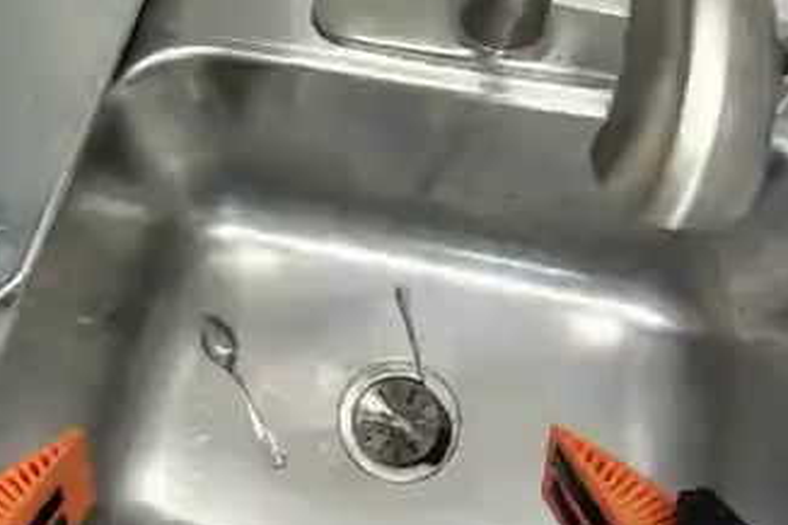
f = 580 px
Sorting objects by depth in ascending order, with depth measured from the camera, which comes last, the faucet or the drain? -> the drain
Would the centre of the photo get closer to the faucet if the faucet were nudged slightly leftward? -> yes
Viewing this image upside down (turned, not mirrored), which side of the faucet is the drain on, right or left? -> right
Suppose a radar at the camera lens pinged once. Would the echo off the faucet arrive before the echo off the drain? -> yes
Working up from the photo's lower edge, would the faucet be met sooner than the drain? -> no
If you slide a sheet of paper down over the printed photo from its top edge, which of the drain or the faucet gets hidden first? -> the faucet
